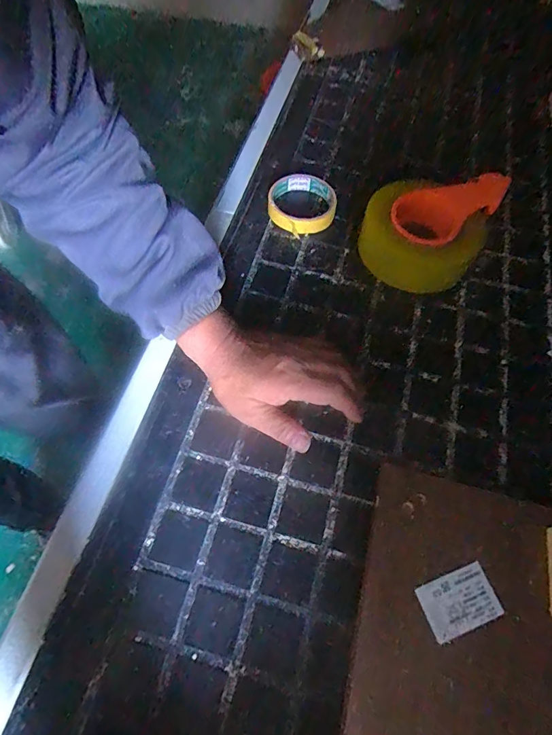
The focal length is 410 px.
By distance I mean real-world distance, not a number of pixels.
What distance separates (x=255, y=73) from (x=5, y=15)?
0.350 meters

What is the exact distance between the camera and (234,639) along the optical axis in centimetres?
33.2

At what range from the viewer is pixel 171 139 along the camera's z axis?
597mm

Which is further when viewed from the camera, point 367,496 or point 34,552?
point 34,552

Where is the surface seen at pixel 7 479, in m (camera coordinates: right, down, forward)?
(-0.564, 0.236, 0.869)

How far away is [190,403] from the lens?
1.384ft

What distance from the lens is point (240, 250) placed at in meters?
0.522

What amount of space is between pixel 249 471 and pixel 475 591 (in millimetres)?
212

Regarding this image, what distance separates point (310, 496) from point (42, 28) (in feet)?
1.291

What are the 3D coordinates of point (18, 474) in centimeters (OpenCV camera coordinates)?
(-54.5, 22.7, 87.7)

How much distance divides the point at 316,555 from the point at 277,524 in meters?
0.042

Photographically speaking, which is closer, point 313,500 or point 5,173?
point 5,173

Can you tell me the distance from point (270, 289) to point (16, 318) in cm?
33.3

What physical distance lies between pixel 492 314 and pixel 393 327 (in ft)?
0.397

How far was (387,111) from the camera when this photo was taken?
74.4 centimetres

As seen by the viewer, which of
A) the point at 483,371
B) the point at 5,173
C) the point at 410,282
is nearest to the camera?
the point at 5,173

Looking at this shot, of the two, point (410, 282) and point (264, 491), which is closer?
point (264, 491)

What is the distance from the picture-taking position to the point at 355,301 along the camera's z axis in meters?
0.495

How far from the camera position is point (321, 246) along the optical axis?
0.524 m

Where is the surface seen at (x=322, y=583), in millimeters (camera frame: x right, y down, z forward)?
(39, 182, 350)

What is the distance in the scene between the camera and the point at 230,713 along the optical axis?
308 mm

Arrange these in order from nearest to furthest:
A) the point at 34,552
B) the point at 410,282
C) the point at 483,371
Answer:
the point at 483,371, the point at 410,282, the point at 34,552

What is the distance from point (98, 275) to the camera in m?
0.356
